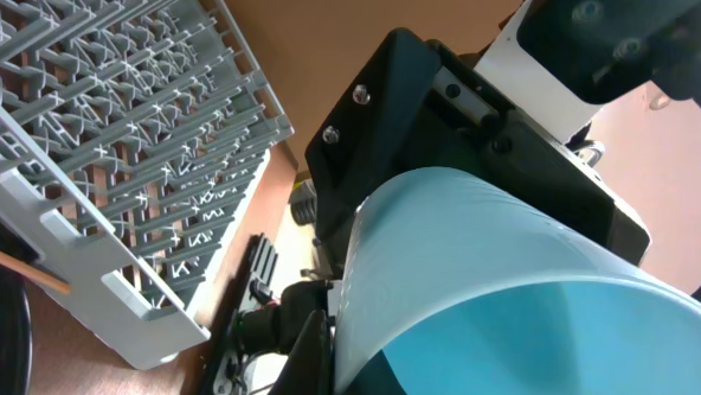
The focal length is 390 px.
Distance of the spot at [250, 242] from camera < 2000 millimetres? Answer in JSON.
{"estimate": true}

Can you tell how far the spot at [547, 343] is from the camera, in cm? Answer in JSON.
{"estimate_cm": 10.4}

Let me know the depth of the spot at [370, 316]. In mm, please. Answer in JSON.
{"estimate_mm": 66}

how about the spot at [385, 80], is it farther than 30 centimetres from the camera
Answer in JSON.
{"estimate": false}

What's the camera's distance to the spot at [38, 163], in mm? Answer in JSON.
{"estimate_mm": 280}

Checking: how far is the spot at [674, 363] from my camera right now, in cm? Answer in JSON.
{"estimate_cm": 7.7}

